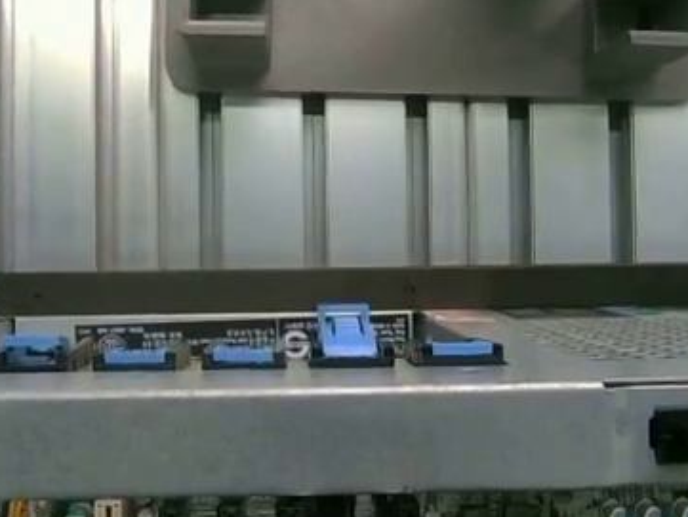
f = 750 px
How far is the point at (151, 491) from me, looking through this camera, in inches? 4.6
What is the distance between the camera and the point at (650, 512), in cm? 26.9
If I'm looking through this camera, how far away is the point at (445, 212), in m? 0.292
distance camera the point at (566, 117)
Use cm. 29.6
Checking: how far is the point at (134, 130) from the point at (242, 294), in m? 0.076
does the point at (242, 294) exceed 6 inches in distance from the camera yes
